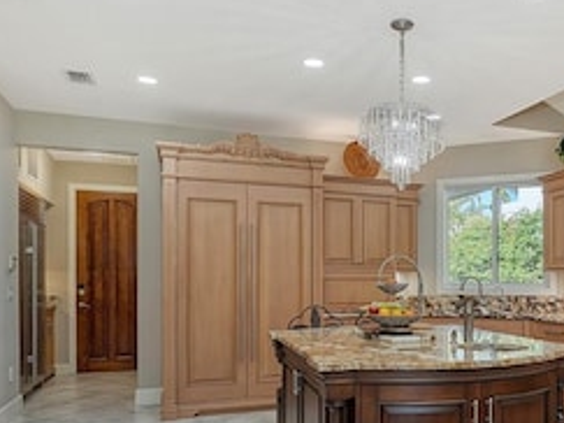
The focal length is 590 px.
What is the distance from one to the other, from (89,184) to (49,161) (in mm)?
504

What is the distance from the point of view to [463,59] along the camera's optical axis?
155 inches

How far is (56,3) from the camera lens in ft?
11.9

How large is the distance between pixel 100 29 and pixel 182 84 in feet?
3.27

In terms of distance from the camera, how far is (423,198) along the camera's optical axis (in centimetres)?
617

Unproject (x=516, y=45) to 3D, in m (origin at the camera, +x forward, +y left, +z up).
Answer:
(3.64, -1.50, 1.05)

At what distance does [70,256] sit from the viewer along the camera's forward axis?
7982 mm

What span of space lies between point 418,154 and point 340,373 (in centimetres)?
190

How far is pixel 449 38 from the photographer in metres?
3.63

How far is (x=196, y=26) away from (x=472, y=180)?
3336mm

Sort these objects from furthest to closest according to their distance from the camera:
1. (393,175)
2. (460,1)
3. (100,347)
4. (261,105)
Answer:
1. (100,347)
2. (261,105)
3. (393,175)
4. (460,1)

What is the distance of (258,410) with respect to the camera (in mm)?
5187

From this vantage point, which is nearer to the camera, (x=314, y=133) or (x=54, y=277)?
(x=314, y=133)

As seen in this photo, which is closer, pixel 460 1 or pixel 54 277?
pixel 460 1

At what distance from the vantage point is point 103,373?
25.5 feet

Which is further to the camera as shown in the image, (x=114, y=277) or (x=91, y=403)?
(x=114, y=277)

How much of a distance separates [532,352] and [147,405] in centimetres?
413

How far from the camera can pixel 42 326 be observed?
7.26 m

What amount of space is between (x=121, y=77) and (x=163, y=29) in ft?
3.42

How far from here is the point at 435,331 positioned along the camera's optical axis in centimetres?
336

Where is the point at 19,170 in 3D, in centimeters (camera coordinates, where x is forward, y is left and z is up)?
(597, 226, 31)

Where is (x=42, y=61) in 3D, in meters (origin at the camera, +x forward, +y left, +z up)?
(4.55, 1.54, 0.97)

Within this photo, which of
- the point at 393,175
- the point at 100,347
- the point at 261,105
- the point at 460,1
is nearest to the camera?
the point at 460,1
